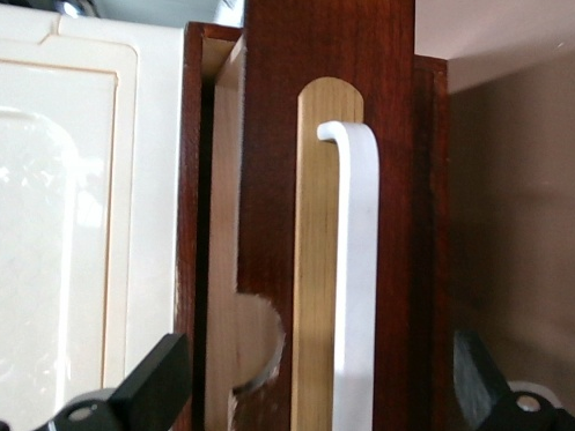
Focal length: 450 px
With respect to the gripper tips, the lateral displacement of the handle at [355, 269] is 1.4cm right.
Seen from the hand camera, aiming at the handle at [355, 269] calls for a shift up.
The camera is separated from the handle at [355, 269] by 15.8cm.
